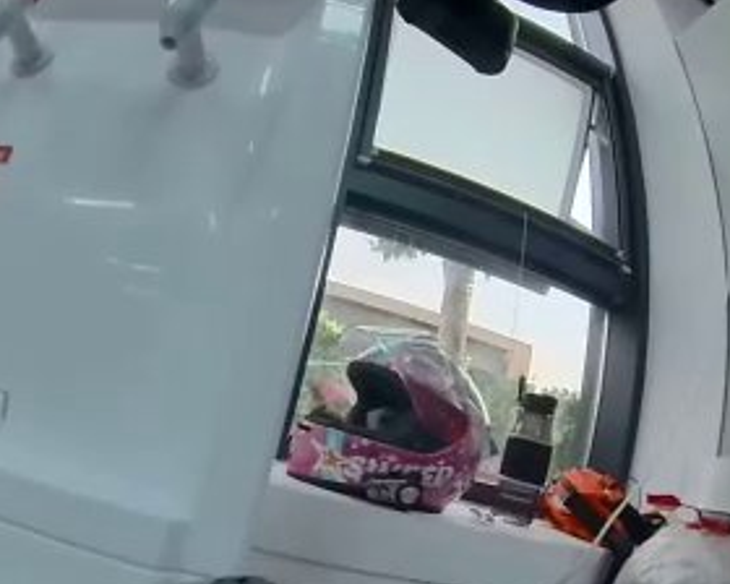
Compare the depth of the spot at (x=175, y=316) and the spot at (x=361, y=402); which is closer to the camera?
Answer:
spot at (x=175, y=316)
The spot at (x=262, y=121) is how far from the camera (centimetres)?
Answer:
20.7
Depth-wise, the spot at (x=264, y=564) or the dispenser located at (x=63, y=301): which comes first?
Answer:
dispenser located at (x=63, y=301)
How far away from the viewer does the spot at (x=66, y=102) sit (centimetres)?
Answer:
18.2
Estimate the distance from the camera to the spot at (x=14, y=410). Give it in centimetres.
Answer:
12.8
